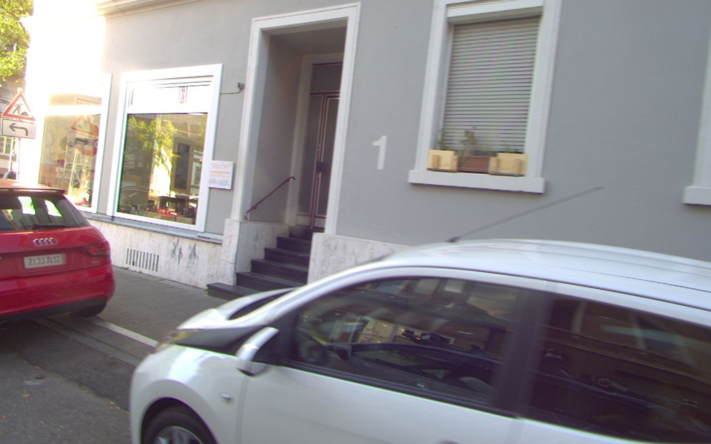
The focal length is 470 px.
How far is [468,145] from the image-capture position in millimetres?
5271

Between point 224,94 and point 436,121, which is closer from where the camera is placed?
point 436,121

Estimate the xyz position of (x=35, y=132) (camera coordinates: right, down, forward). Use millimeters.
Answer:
(-6381, -1729, 9334)

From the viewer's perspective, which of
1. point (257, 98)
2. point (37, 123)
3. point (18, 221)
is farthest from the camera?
point (37, 123)

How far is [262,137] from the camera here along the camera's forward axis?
278 inches

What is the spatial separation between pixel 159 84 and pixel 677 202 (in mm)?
7493

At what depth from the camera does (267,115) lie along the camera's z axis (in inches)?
280

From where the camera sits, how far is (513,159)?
496 centimetres

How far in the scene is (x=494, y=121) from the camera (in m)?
5.23

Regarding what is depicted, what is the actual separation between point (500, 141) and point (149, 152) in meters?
6.70

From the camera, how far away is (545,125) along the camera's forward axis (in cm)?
482

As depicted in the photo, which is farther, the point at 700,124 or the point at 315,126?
the point at 315,126

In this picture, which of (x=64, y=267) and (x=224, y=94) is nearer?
(x=64, y=267)

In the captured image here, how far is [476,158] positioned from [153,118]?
6508 millimetres

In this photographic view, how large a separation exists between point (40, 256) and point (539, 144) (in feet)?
15.8

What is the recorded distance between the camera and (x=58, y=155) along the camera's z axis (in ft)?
107

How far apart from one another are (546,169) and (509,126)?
63 cm

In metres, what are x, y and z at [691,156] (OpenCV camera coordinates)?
(2.96, -0.55, 4.20)

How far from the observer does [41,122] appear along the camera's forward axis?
9.60m

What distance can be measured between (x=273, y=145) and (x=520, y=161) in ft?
12.7

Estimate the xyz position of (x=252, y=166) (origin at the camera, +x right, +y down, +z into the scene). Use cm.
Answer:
(-153, -79, 697)

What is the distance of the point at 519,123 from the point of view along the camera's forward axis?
16.7 feet

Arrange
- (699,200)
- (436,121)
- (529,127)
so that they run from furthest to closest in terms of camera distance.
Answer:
(436,121) > (529,127) > (699,200)
